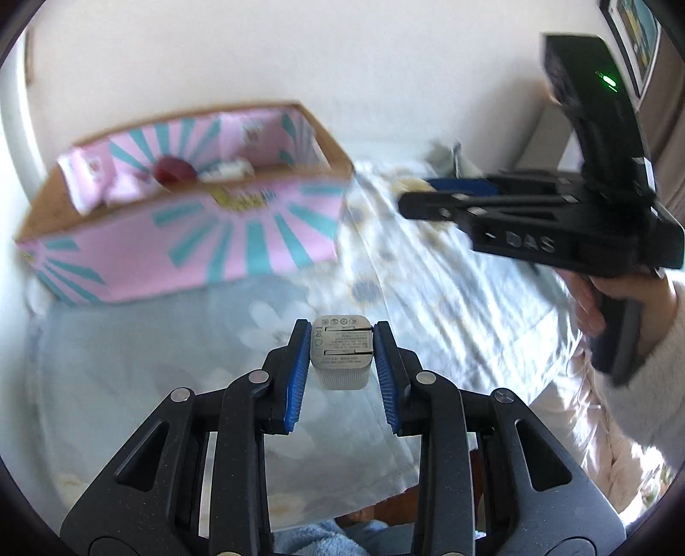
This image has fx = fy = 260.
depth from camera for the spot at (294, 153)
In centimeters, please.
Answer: 31
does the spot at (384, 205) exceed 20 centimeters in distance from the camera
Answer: yes
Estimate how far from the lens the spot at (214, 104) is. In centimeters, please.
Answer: 24
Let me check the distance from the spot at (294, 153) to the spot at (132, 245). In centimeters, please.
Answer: 23
